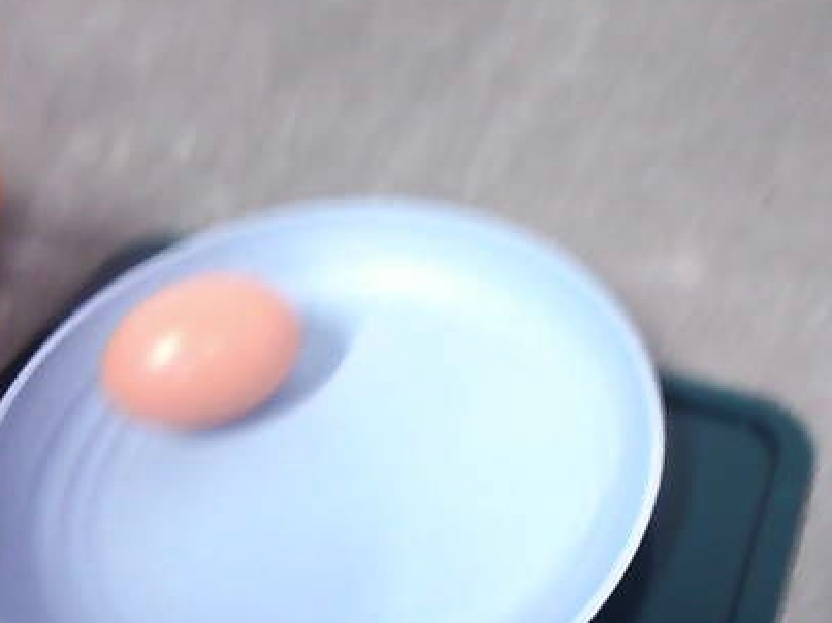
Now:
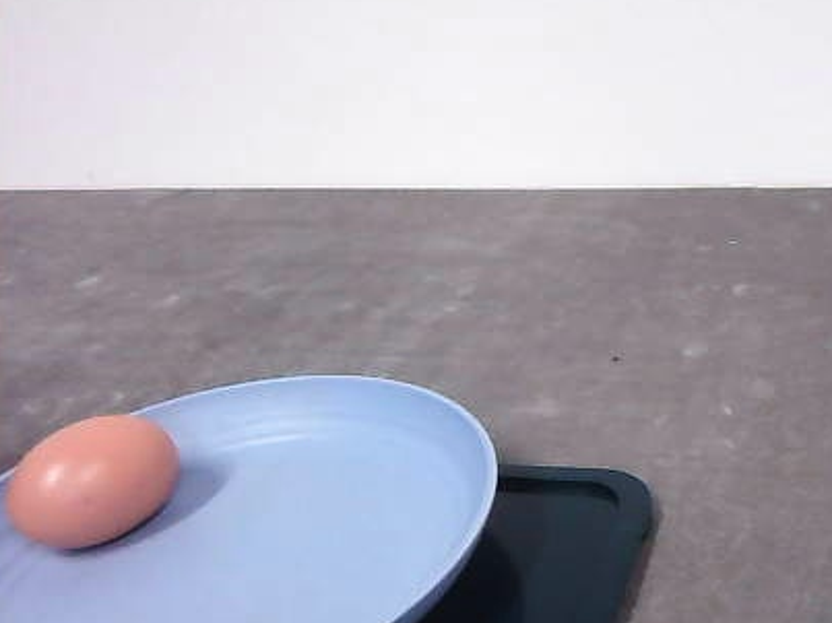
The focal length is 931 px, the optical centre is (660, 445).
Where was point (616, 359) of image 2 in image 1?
[768, 201]
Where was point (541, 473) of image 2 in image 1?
[689, 391]
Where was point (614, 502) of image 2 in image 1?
[771, 450]
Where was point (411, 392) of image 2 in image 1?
[554, 270]
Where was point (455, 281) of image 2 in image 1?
[573, 18]
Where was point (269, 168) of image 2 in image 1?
out of view
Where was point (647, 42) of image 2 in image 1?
out of view
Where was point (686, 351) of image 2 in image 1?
out of view
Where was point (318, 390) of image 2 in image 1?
[440, 234]
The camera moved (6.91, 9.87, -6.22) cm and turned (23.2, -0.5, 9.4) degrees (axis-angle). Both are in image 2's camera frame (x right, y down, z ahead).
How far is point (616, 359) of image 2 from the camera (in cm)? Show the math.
Same point in image 1: (768, 201)
Lens distortion: small
With the camera's turn undone = (768, 201) rotated by (-23.2, 0.5, -9.4) degrees = (764, 568)
Disparity in y = 568 − 359 = 209 px
Pixels from centre = 568 − 445 = 123 px
Depth = (focal length × move down − pixels from centre × move ahead) ÷ disparity = (931 × 9.87 − 123 × (-6.22)) ÷ 209 = (9188.97 − (-765.06)) ÷ 209 = 9954.03 ÷ 209 = 47.6 cm
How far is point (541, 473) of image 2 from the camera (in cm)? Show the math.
Same point in image 1: (689, 391)
Lens distortion: small
With the camera's turn undone = (689, 391) rotated by (-23.2, 0.5, -9.4) degrees = (722, 775)
Disparity in y = 775 − 473 = 302 px
Pixels from centre = 775 − 445 = 330 px
Depth = (focal length × move down − pixels from centre × move ahead) ÷ disparity = (931 × 9.87 − 330 × (-6.22)) ÷ 302 = (9188.97 − (-2052.6)) ÷ 302 = 11241.57 ÷ 302 = 37.2 cm
